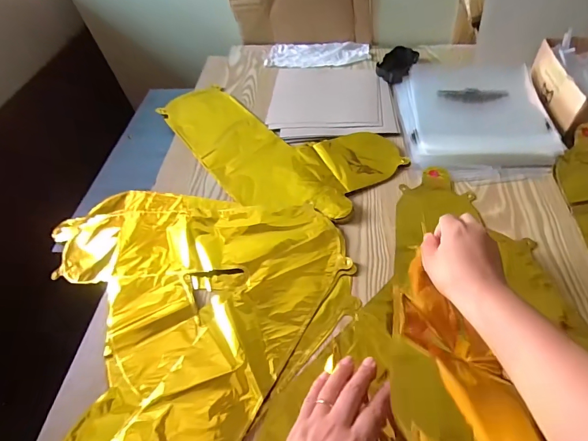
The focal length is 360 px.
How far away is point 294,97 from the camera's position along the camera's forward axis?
69.3 centimetres

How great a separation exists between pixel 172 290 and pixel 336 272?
0.199 meters

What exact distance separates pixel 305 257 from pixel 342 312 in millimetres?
87

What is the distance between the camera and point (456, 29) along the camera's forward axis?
0.744 metres

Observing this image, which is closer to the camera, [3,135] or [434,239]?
[434,239]

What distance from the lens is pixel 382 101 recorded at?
64.6 centimetres

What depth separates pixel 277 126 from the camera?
63.6cm

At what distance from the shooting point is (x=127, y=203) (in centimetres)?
56.8

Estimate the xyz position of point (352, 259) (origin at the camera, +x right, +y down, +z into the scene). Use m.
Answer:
(0.075, 0.049, 0.451)

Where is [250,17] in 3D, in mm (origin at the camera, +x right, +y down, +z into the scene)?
(-89, -431, 775)

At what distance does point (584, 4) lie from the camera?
591 millimetres

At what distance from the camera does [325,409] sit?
318 millimetres

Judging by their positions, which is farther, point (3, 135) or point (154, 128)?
point (3, 135)

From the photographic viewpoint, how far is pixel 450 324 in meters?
0.388

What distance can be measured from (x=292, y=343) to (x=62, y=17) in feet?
3.662

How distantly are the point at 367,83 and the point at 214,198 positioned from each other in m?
0.375

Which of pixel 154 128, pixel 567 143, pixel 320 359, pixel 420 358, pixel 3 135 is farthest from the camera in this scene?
pixel 3 135

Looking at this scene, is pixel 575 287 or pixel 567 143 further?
pixel 567 143

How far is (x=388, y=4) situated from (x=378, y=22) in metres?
0.039

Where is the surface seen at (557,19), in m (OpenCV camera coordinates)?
(0.483, -0.369, 0.619)

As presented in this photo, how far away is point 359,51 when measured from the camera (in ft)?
2.496

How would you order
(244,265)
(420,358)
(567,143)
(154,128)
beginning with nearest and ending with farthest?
1. (420,358)
2. (244,265)
3. (567,143)
4. (154,128)

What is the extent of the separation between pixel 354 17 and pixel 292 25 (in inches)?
5.34
